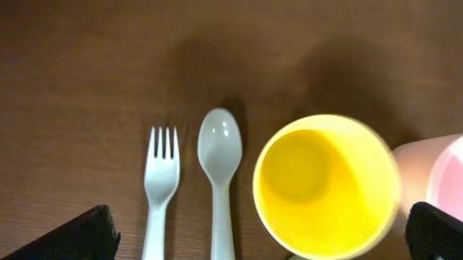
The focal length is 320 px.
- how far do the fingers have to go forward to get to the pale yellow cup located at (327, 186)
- About 122 mm
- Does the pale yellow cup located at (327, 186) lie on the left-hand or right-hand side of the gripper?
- Right
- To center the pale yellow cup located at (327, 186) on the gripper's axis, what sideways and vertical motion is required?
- 48 mm right; 87 mm down
